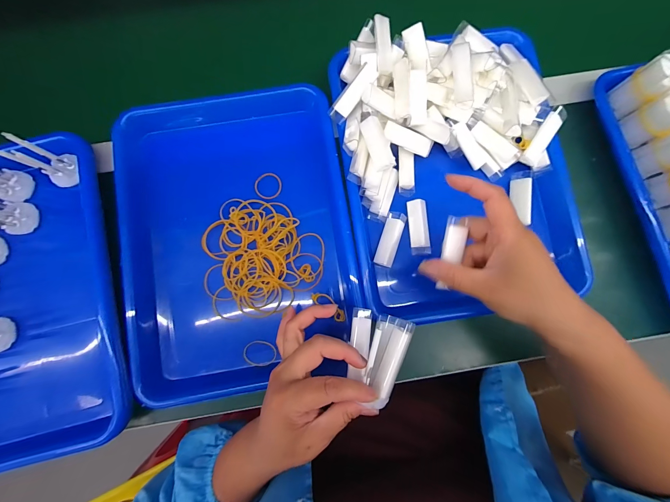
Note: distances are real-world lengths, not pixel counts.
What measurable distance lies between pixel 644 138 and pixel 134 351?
0.615 meters

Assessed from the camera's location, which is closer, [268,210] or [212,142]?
[268,210]

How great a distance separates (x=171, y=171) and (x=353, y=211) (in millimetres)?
242

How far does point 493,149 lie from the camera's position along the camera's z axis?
1.088 ft

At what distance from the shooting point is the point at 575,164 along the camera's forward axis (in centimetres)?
36.8

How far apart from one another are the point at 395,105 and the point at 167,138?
282mm

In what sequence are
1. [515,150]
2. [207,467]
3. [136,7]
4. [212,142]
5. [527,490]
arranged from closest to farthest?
[527,490], [207,467], [515,150], [212,142], [136,7]

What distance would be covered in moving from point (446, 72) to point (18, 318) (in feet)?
1.727

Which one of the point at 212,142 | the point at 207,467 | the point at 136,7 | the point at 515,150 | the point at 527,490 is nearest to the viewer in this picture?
the point at 527,490

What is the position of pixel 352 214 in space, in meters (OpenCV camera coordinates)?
(0.019, -0.041, 0.319)

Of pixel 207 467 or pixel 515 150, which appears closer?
pixel 207 467

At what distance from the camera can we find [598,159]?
352 mm

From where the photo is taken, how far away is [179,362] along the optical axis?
0.322 m

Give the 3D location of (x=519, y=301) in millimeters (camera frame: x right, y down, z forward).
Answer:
(137, 37, 212)

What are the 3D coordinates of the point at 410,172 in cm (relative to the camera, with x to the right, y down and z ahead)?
(8.8, -9.1, 33.2)

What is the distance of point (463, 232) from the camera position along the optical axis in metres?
0.251

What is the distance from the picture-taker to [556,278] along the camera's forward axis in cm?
22.1

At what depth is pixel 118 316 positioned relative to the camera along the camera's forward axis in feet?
0.984

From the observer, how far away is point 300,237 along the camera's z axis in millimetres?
336

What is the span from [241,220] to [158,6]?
87.01 inches

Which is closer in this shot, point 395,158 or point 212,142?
point 395,158

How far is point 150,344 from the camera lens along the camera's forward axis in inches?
12.20

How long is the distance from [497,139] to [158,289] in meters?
0.422
